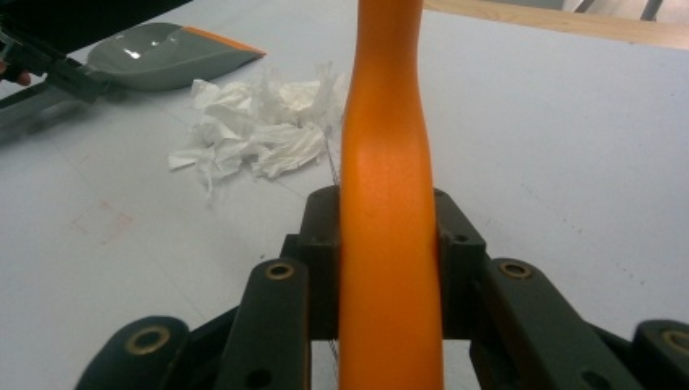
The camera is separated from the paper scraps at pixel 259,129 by 26 centimetres.
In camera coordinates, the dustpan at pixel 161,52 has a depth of 43 centimetres.
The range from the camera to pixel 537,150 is 24 centimetres.
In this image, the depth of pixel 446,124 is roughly 27 centimetres.
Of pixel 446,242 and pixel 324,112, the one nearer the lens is pixel 446,242.
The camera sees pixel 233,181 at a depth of 26 centimetres.
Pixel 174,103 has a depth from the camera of 35 centimetres.
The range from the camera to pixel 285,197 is 24 centimetres.
